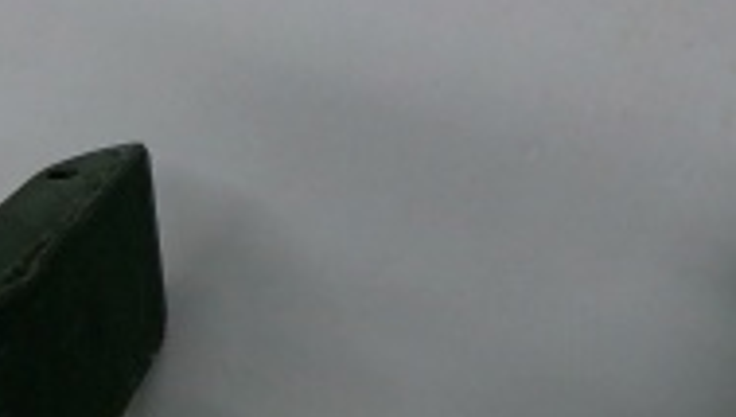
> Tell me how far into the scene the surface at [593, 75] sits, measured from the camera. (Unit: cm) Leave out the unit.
11.9
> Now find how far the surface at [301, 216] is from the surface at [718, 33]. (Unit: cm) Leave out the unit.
6.7
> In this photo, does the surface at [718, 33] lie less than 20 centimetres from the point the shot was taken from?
Yes.
